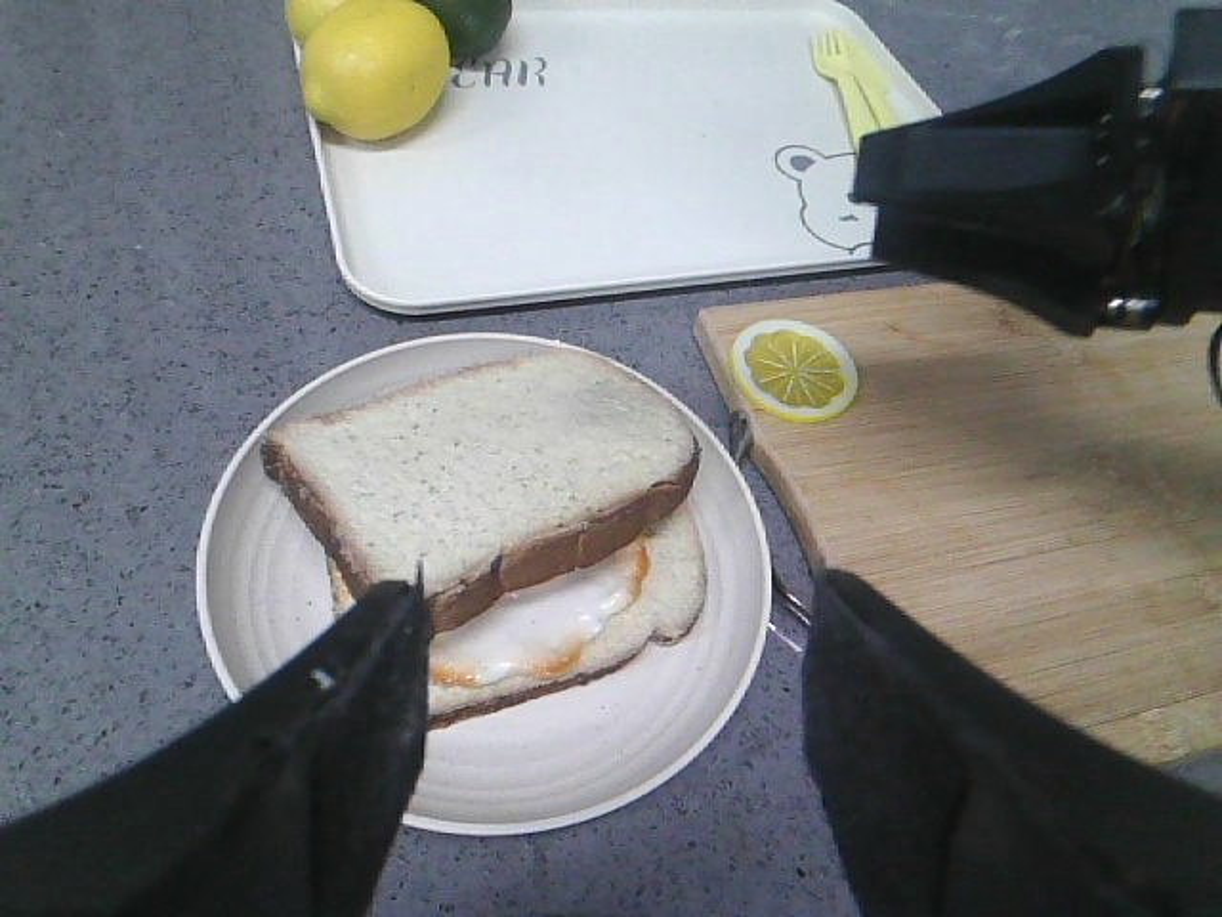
**Question:** In the real world, how wide is the lemon at column 791, row 367?
**Answer:** 2.3 inches

**Question:** If I'm looking through this camera, how far away is the round white plate at column 569, row 755?
**Answer:** 12.2 inches

**Question:** what depth is the lemon at column 791, row 367 at
**Answer:** 16.6 inches

**Question:** How far off is the sandwich at column 527, row 478 from whoever took this picture?
**Answer:** 12.8 inches

